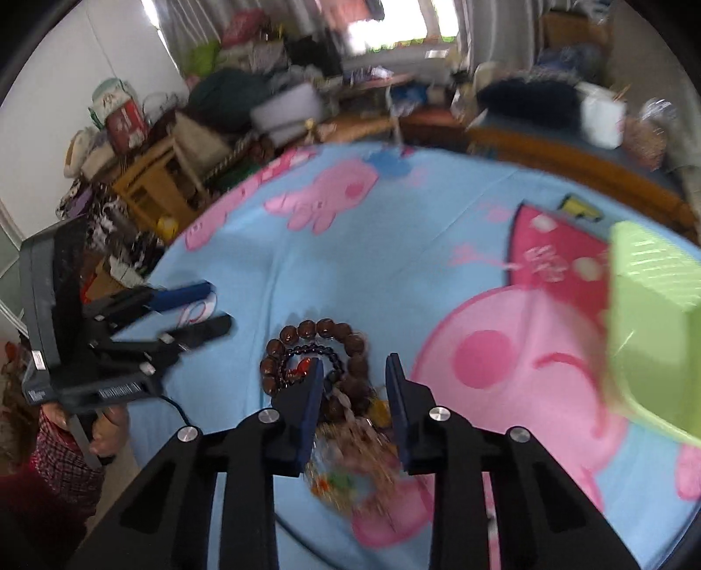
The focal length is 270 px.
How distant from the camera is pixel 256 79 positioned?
3.759 feet

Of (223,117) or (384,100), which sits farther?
(384,100)

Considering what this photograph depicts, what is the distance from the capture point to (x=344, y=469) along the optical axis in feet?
0.489

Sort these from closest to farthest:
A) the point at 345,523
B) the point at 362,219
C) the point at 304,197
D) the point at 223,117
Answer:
the point at 345,523 → the point at 362,219 → the point at 304,197 → the point at 223,117

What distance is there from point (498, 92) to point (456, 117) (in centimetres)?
115.6

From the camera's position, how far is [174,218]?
117.0 cm

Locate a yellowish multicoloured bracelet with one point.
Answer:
(350, 442)

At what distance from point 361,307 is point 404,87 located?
1914 millimetres

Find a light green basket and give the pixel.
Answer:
(653,315)

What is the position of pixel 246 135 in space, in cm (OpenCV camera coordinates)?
(-65.1, -99.0, 132.6)

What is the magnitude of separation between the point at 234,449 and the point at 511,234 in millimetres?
276

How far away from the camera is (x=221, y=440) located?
0.226ft

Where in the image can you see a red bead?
[307,364]

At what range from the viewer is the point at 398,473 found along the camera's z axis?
142mm

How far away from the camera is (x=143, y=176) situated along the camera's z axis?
3.080ft

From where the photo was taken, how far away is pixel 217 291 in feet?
1.015

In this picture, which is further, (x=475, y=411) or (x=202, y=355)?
(x=202, y=355)

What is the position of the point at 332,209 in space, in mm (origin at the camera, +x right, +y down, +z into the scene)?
(-27, -116, 335)

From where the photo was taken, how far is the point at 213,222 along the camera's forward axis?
0.433 metres

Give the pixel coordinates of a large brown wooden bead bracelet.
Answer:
(316, 328)
